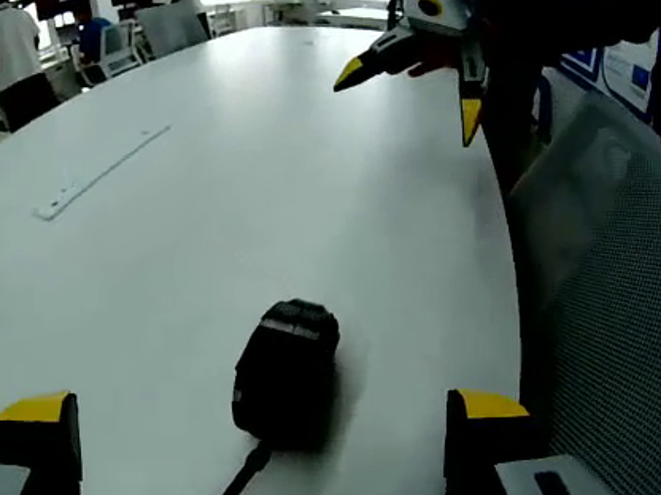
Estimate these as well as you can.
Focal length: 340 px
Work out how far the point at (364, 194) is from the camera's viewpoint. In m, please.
Around 0.400 metres.
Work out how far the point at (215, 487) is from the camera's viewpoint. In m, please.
Around 0.170 metres.
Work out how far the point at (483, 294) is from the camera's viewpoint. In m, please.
Around 0.299 metres.
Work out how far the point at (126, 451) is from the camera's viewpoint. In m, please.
Around 0.175 metres.
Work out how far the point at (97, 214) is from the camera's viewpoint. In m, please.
Around 0.356 metres.
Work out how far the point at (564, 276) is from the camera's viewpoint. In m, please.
Around 0.280 metres.
